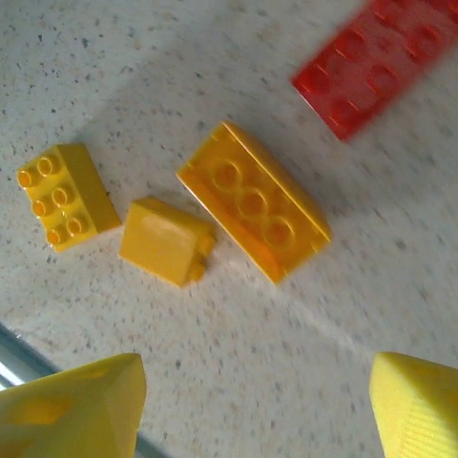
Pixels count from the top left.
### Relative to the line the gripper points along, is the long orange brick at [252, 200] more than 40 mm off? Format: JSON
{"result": false}

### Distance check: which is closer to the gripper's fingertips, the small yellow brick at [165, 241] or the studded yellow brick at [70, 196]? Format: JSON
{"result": "small yellow brick"}

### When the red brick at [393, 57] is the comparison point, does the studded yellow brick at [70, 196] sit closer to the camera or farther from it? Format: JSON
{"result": "farther"}

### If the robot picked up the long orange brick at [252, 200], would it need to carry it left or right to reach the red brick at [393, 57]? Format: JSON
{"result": "right"}

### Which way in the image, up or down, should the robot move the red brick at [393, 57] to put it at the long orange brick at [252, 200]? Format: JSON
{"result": "down"}

